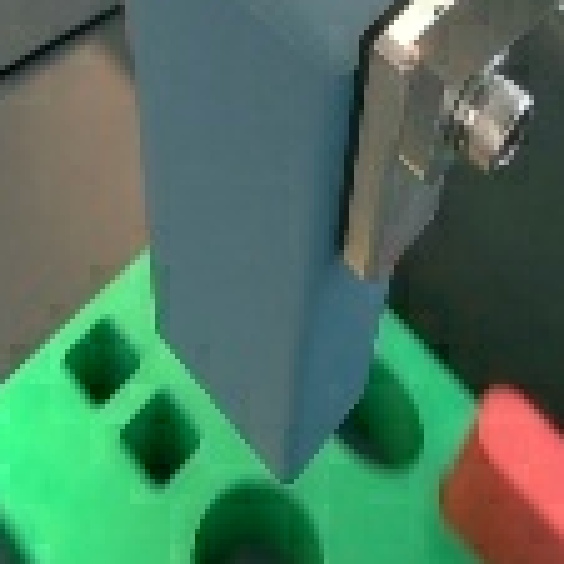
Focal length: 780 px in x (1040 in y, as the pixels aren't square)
**Please estimate how far the point at [406, 62] lies from the point at [177, 32]. Give it in millimetres. No need to be exact.**
45

**Between the point at [406, 62] and the point at [262, 301], which is nearer the lens?**
point at [406, 62]

**Could you tell me how far apart the point at [62, 227] and the point at [262, 301] really are, in millimetres? No need to be exact.**
307

**What's the distance from my viewpoint to the point at [142, 496], in millimetres? No need to be exact.**
316

**Estimate how far from the lens the point at [296, 162] is. Give it in millimetres. No need to be exact.**
126

